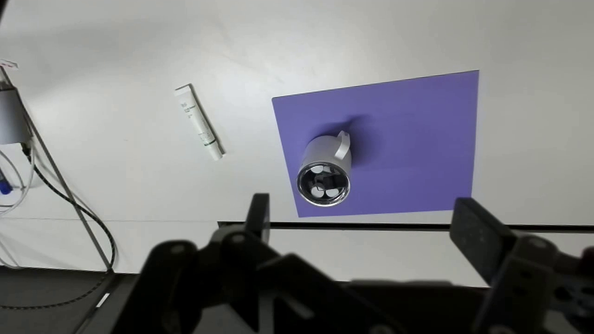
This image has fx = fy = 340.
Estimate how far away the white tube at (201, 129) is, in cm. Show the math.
Real span ≈ 14.3 cm
Opposite edges: (181, 86), (216, 160)
Span in the image = √((216 - 181)² + (160 - 86)²) = 82 px
Depth = focal length · real span / span in the image = 340 · 14.3 / 82 = 59.3 cm
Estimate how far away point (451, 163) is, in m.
0.594
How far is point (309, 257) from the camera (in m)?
0.764
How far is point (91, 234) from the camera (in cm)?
83.0
